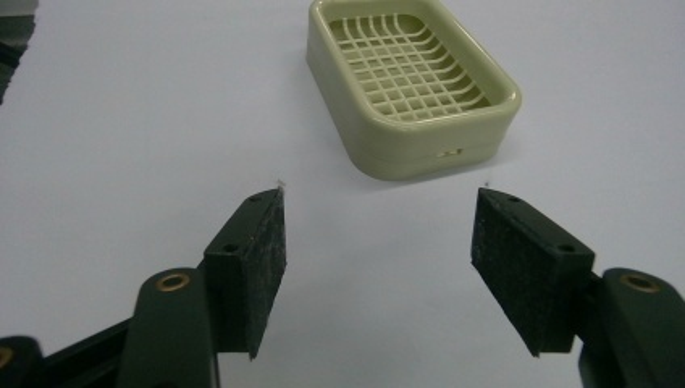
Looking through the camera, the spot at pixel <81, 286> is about 0.132 meters away.
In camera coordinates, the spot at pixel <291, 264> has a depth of 0.145 meters.
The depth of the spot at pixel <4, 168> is 0.160 meters.
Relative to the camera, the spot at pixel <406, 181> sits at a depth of 0.175 meters.
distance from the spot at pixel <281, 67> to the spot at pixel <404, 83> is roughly 0.078 meters
